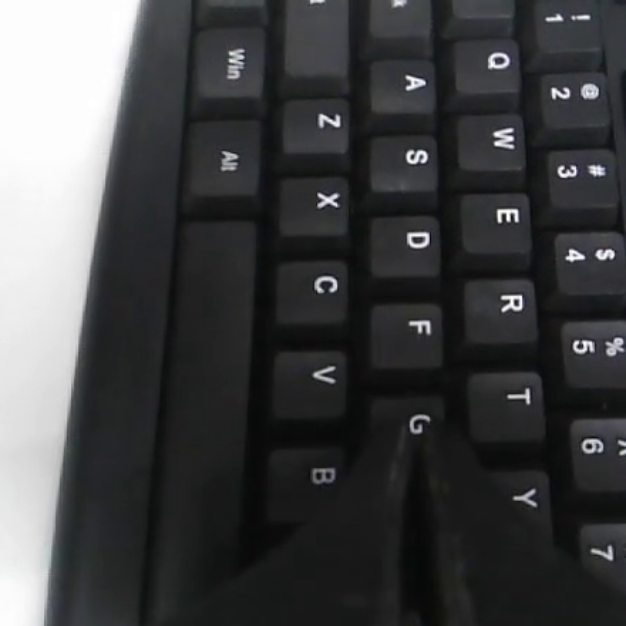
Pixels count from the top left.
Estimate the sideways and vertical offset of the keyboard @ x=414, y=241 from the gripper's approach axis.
right: 1 millimetre, up: 37 millimetres

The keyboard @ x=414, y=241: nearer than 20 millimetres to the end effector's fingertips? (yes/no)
no

